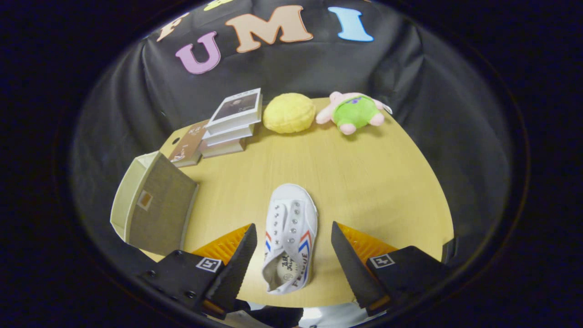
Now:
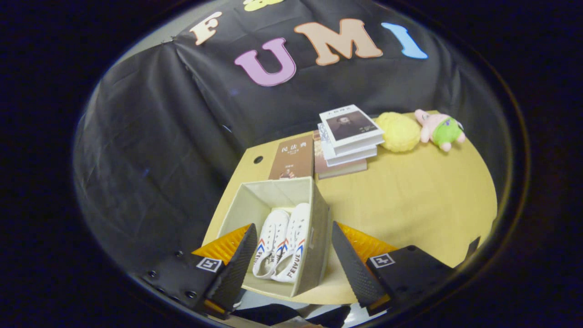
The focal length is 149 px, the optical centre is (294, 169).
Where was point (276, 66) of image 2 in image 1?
[205, 56]
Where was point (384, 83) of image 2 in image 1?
[306, 67]
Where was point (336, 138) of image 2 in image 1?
[214, 118]
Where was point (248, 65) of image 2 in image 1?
[185, 57]
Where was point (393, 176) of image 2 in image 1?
[265, 157]
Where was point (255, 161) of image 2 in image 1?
[173, 142]
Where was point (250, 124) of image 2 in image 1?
[180, 108]
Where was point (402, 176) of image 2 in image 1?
[276, 158]
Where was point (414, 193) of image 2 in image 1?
[282, 178]
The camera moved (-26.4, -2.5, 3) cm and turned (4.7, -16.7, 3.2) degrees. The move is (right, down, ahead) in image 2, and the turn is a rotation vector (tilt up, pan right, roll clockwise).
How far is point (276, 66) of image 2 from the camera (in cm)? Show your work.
Same point in image 1: (205, 56)
Lens distortion: too large to triangulate
Depth by eye: about 59.9 cm
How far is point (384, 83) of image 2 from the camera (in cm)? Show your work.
Same point in image 1: (306, 67)
Lens distortion: too large to triangulate
Depth by eye: about 53.3 cm
